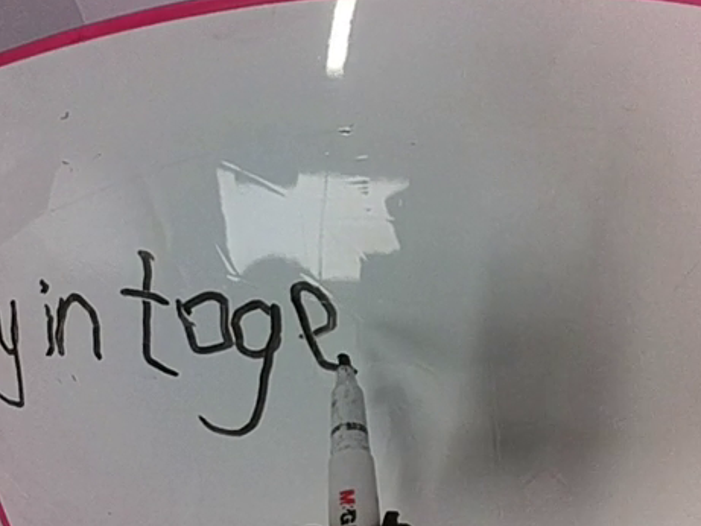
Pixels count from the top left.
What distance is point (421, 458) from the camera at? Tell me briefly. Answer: The camera is 170 mm from point (421, 458).
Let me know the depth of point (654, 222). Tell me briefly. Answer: 143 mm from the camera.
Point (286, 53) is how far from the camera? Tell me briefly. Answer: Close to 152 mm.
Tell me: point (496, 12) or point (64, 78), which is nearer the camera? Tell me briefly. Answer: Pretty sure it's point (496, 12).
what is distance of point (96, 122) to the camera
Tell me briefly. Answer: Estimated at 167 mm.
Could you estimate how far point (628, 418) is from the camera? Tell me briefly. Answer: Close to 155 mm.
